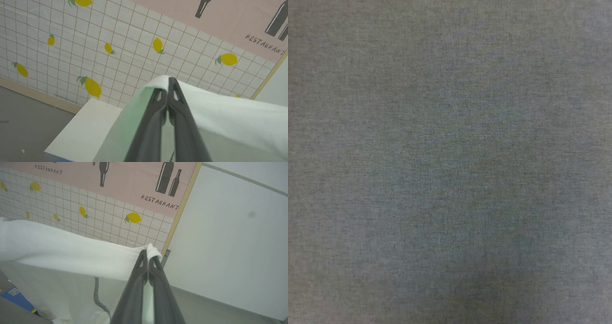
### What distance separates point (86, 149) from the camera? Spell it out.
fifty-three centimetres

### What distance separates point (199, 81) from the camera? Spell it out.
sixty-one centimetres

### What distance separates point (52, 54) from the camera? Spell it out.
sixty-seven centimetres

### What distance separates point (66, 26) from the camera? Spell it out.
fifty-nine centimetres

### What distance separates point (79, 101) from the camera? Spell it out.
seventy-seven centimetres

